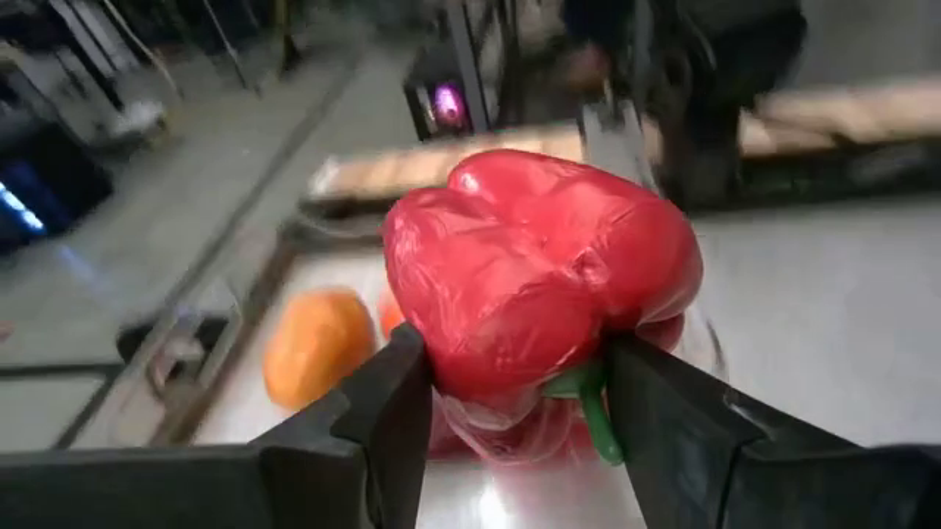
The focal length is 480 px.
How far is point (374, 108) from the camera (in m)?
2.965
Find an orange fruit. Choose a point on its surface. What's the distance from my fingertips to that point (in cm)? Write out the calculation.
Where the fingertips would meet: pixel (519, 353), depth ≈ 11.0 cm
Orange fruit: pixel (321, 344), depth ≈ 26.7 cm
Ahead = object depth - fingertip depth = 26.7 - 11.0 = 15.7 cm
Right of the fingertips ≈ -9.7 cm
Down from the fingertips ≈ 2.3 cm
Distance = sqrt(ahead^2 + right^2 + down^2) = sqrt(15.7^2 + (-9.7)^2 + 2.3^2) = 18.6 cm
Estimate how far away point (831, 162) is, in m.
0.350
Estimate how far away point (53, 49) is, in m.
2.935
